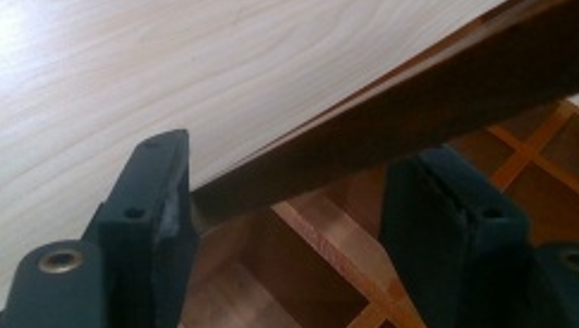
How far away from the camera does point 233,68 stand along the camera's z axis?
335 millimetres

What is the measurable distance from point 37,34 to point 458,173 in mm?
300

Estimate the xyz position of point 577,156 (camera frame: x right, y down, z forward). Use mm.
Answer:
(149, -4, 285)

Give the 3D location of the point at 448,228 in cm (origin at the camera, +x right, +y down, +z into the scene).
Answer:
(2.3, 0.9, 8.0)

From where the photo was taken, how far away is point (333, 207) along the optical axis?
0.28m

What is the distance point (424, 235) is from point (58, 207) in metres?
0.20

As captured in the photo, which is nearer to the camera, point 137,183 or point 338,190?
point 137,183

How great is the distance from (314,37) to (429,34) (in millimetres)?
104

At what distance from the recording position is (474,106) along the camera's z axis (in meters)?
0.06

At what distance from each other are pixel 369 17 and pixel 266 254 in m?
0.26

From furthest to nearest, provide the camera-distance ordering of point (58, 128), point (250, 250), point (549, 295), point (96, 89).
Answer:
point (96, 89) > point (58, 128) > point (250, 250) > point (549, 295)

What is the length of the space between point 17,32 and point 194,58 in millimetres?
111

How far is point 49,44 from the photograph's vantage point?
12.01 inches

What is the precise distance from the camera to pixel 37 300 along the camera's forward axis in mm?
61

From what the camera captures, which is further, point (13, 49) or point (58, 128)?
point (13, 49)

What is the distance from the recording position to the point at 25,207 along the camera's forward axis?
0.755ft

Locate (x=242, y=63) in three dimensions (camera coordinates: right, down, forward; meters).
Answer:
(-0.032, -0.067, 0.341)

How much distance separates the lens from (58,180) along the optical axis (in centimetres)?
24.4

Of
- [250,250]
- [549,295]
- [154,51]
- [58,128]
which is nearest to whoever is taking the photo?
[549,295]

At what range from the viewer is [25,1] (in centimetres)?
32.6

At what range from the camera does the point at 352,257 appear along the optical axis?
0.26 meters

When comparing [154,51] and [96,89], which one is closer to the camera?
[96,89]

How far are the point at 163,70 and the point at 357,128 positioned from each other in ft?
0.86
